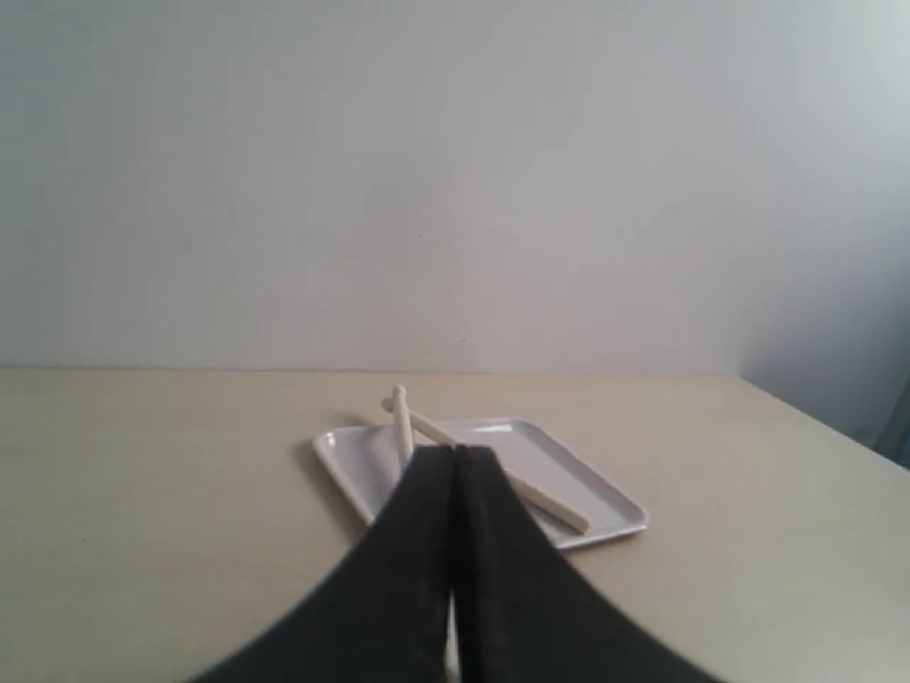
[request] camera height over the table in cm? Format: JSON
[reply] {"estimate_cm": 31.3}
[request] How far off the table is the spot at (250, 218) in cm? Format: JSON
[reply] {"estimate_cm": 15.9}
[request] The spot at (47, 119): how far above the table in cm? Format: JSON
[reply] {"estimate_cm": 21.9}
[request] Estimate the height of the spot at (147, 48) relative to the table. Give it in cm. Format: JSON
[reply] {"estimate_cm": 28.8}
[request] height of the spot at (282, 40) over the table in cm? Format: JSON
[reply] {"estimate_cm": 32.0}
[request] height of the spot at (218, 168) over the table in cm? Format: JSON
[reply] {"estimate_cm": 20.1}
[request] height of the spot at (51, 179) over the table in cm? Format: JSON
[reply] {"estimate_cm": 17.1}
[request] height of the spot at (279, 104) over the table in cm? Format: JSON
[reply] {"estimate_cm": 26.7}
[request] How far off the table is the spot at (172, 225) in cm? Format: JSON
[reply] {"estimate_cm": 14.4}
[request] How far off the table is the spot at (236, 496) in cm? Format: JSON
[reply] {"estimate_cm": 0.0}
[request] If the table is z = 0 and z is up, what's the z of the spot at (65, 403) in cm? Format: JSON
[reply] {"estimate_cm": 0.0}
